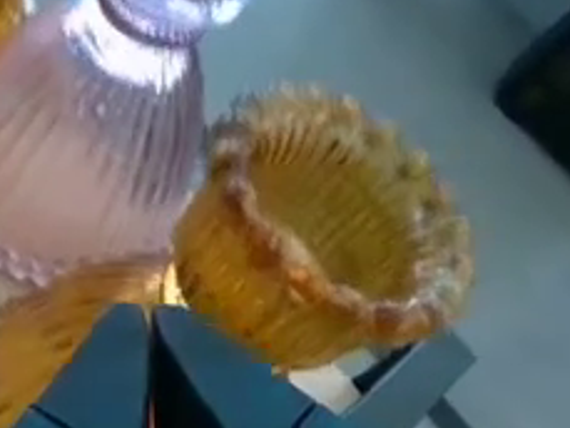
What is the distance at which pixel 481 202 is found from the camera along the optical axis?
7.118 feet

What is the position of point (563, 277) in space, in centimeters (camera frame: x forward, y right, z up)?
(216.5, 65.0, -15.3)

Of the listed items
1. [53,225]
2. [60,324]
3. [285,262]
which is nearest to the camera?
[285,262]

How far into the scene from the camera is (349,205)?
11.6 cm

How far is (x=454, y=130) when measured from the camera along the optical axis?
229.8 cm

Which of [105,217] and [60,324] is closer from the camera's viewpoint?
[60,324]

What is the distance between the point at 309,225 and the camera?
11.5cm

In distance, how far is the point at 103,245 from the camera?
17.5 centimetres

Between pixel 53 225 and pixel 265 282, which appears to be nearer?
pixel 265 282

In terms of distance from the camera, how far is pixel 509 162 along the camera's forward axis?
234.2cm

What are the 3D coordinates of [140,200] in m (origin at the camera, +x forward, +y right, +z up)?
(0.174, -0.032, 0.003)

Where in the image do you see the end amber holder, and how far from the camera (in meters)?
[294, 265], 0.106 meters

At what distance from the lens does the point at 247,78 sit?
1.96 m

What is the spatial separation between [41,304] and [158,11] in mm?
60

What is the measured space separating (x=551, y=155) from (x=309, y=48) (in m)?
0.77

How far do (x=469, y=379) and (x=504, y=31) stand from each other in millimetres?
1412

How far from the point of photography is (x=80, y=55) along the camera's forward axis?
0.16 metres
